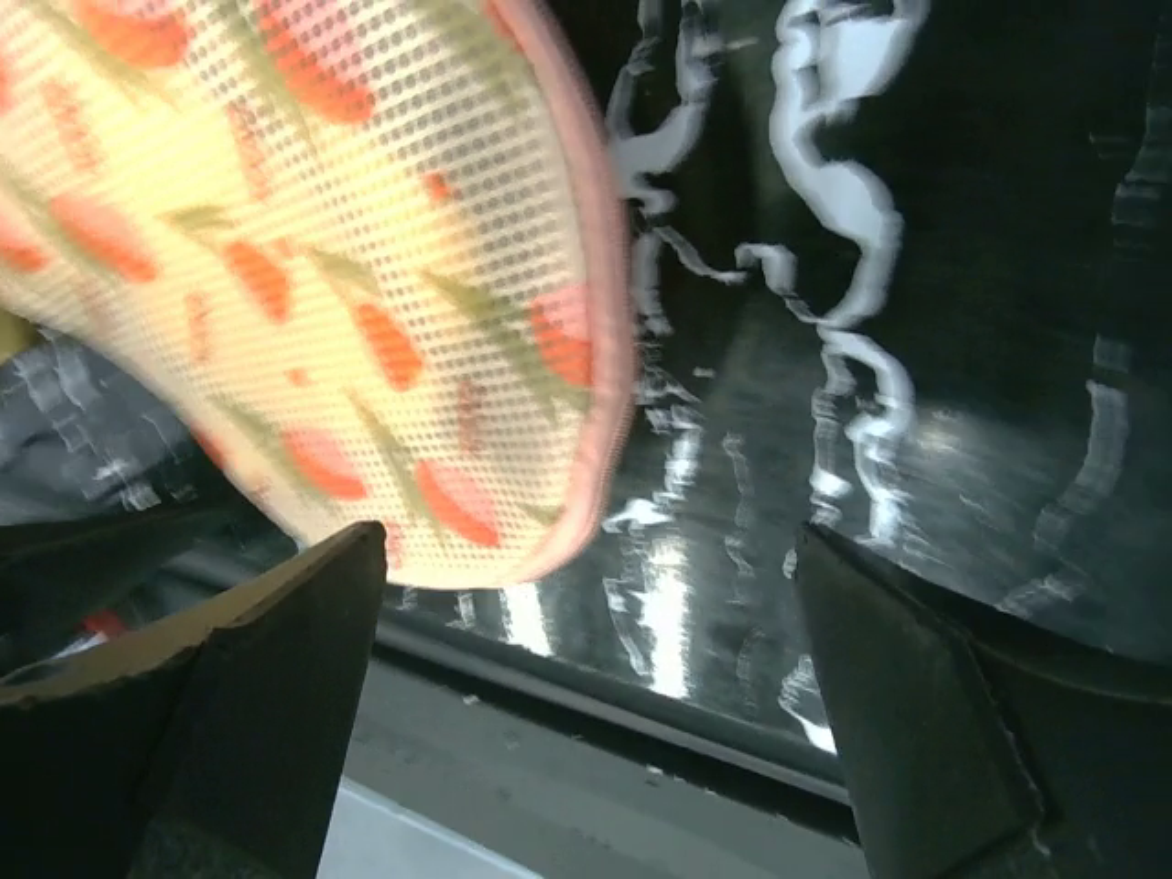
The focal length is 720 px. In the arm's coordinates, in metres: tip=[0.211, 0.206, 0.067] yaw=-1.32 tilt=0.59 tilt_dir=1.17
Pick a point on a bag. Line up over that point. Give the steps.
Bag: at (332, 218)
Going straight down, the gripper lands at: (688, 423)
Gap right in the image: about -0.066 m
Gap up in the image: about 0.057 m
Image right, in the arm's axes = (cos(yaw), sin(yaw)) = (cos(-1.32), sin(-1.32)) = (0.248, -0.969)
Image up, in the arm's axes = (-sin(yaw), cos(yaw)) = (0.969, 0.248)
Move = gap right * image right + gap up * image up = -0.066 * (0.248, -0.969) + 0.057 * (0.969, 0.248) = (0.039, 0.078) m
Target = tip + move = (0.211, 0.206) + (0.039, 0.078) = (0.250, 0.284) m
Distance to move = sqrt(0.039^2 + 0.078^2) = 0.087 m
Lined up to begin with (within 0.02 m)? 0.087 >= 0.02, so no
